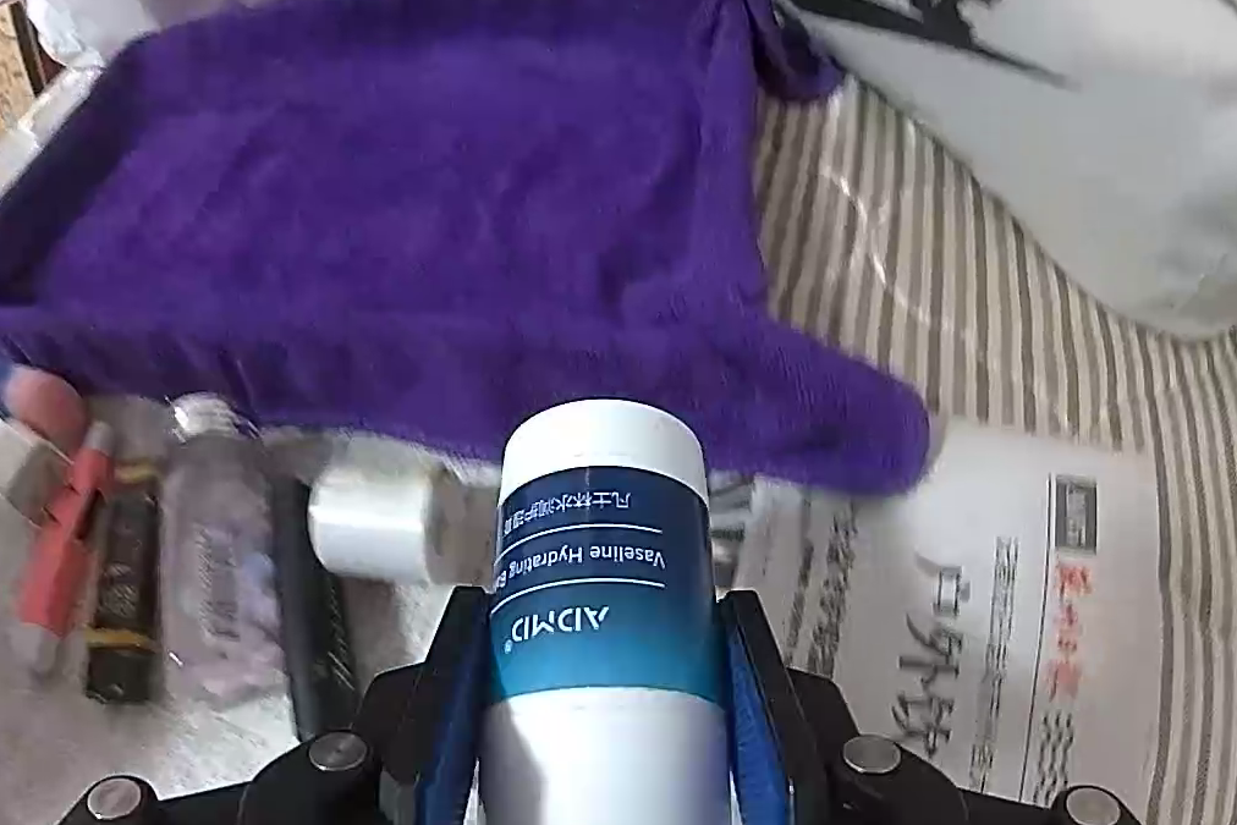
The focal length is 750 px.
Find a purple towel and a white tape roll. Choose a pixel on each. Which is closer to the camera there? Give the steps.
Purple towel: pixel (436, 208), depth ≈ 25.7 cm
White tape roll: pixel (375, 523), depth ≈ 17.0 cm
Compare the depths: 17.0 < 25.7
Closer: white tape roll
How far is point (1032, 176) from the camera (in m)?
0.21
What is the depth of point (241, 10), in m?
0.32
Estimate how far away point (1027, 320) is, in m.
0.22
